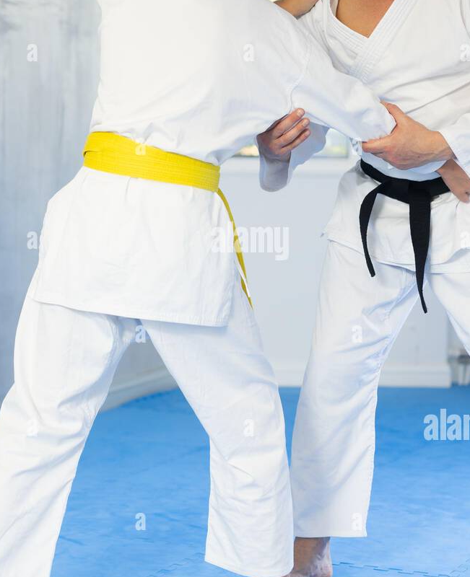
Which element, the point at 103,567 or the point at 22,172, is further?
the point at 22,172

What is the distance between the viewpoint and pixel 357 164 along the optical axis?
2.53 metres

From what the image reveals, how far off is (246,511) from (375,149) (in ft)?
2.42

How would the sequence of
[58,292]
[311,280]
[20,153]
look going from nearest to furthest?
[58,292] → [20,153] → [311,280]

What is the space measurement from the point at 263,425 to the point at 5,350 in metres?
2.08

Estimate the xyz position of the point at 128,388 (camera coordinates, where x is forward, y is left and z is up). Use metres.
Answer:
(4.53, 0.42, -0.40)

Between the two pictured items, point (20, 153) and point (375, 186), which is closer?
point (375, 186)

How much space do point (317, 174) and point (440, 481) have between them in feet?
6.16

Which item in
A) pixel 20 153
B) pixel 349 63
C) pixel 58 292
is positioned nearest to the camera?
pixel 58 292

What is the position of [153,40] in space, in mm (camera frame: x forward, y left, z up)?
(1936, 139, 423)

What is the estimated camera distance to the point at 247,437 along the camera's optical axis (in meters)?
2.09

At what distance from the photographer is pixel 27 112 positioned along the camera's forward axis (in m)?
4.00

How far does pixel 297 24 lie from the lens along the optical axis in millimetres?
2061

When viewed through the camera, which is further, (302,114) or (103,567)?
(103,567)

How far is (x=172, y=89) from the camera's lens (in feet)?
6.32

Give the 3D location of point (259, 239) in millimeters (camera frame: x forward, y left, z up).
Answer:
(4973, -108, 214)

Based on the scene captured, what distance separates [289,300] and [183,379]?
2883 millimetres

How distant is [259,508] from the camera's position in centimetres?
212

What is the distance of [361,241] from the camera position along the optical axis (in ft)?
7.85

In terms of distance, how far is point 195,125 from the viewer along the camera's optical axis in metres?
1.95

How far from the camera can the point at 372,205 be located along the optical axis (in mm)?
2391

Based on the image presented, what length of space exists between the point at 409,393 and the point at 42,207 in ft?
5.59

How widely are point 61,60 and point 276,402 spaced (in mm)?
2358
